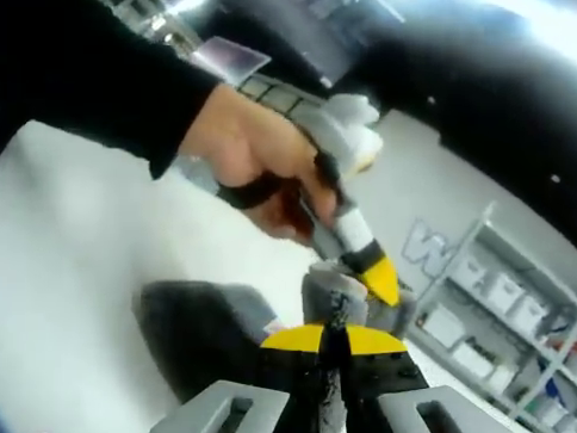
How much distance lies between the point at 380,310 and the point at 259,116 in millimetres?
184

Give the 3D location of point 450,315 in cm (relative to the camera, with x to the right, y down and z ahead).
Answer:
(138.4, 90.3, 177.9)

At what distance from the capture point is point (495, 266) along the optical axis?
6.339ft

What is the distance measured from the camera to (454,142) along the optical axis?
2473mm

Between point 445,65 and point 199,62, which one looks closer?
point 199,62

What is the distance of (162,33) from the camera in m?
3.529

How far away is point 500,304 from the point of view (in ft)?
4.590

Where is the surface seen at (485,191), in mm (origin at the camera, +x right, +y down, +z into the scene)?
(2200, -272, 2211)

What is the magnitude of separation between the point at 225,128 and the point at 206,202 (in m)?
0.482

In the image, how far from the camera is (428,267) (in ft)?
7.620

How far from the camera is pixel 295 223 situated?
9.28 inches

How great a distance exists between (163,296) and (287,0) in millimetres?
740

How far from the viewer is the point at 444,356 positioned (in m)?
1.599

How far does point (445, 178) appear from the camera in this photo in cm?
245.3

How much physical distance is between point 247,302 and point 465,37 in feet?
8.236

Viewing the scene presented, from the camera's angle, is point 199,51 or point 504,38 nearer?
point 199,51

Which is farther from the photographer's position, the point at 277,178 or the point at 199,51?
the point at 199,51

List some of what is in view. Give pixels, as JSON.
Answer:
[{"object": "towel", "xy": [330, 297]}]
